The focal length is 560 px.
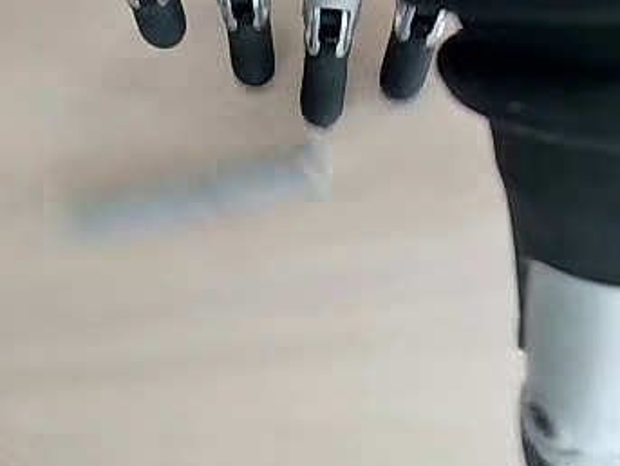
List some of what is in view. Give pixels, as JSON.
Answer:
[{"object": "slim grey door handle", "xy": [194, 194]}]

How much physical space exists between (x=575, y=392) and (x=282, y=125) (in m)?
0.20

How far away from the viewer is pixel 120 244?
347mm

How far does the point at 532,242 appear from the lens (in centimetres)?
7.0

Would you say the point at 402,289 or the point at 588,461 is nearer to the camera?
the point at 588,461

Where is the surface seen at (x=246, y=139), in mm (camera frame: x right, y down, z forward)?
(-30, -44, 265)

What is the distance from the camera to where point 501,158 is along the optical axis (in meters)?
0.07

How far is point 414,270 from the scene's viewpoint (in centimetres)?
29.7

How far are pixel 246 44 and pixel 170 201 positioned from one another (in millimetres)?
153

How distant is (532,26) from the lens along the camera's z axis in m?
0.06

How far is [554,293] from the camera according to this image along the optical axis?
7.2 cm

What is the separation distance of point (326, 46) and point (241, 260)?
0.18m

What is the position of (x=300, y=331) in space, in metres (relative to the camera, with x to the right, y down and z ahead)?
(-0.006, 0.062, 0.362)

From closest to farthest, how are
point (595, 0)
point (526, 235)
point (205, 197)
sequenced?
1. point (595, 0)
2. point (526, 235)
3. point (205, 197)

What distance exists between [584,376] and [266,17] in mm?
133

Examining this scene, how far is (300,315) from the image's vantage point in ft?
1.15

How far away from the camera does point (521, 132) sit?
0.06 metres
